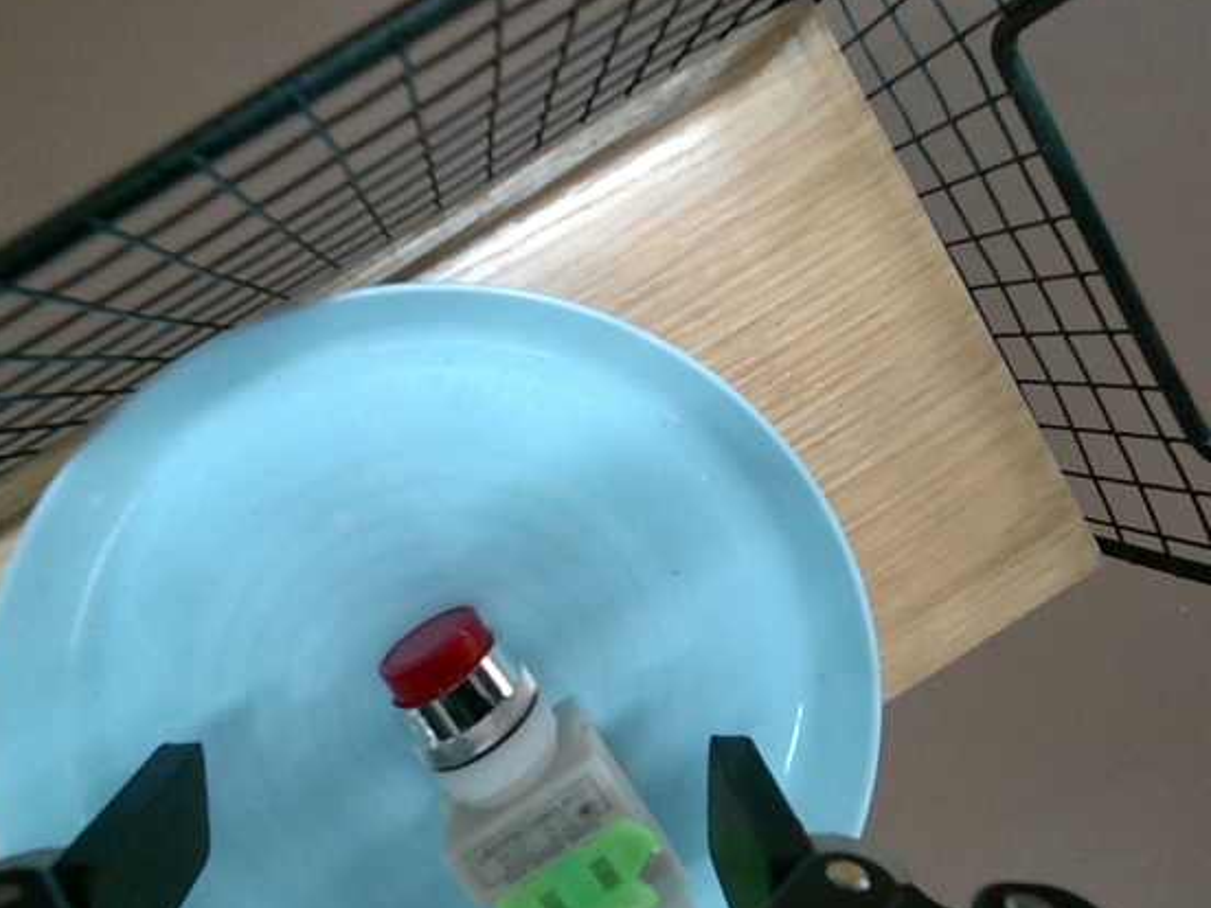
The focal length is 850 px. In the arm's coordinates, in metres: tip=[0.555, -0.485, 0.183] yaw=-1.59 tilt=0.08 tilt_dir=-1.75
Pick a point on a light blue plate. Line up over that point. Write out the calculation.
Light blue plate: pixel (374, 459)
Spot straight below the gripper: (462, 755)
Error right in the image ~ -0.017 m
Error up in the image ~ 0.055 m
Image right, in the arm's axes = (cos(yaw), sin(yaw)) = (cos(-1.59), sin(-1.59)) = (-0.019, -1.000)
Image up, in the arm's axes = (-sin(yaw), cos(yaw)) = (1.000, -0.019)
Move = error right * image right + error up * image up = -0.017 * (-0.019, -1.000) + 0.055 * (1.000, -0.019) = (0.055, 0.016) m
Target = tip + move = (0.555, -0.485) + (0.055, 0.016) = (0.610, -0.469) m
Length of the move = sqrt(0.055**2 + 0.016**2) = 0.057 m
Already lined up (within 0.02 m)? 0.057 >= 0.02, so no
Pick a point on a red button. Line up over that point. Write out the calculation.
Red button: pixel (448, 645)
Spot straight below the gripper: (462, 755)
Error right in the image ~ -0.001 m
Error up in the image ~ 0.020 m
Image right, in the arm's axes = (cos(yaw), sin(yaw)) = (cos(-1.59), sin(-1.59)) = (-0.019, -1.000)
Image up, in the arm's axes = (-sin(yaw), cos(yaw)) = (1.000, -0.019)
Move = error right * image right + error up * image up = -0.001 * (-0.019, -1.000) + 0.020 * (1.000, -0.019) = (0.020, 0.001) m
Target = tip + move = (0.555, -0.485) + (0.020, 0.001) = (0.575, -0.484) m
Length of the move = sqrt(0.020**2 + 0.001**2) = 0.02002 m
Already lined up (within 0.02 m)? 0.02002 >= 0.02, so no
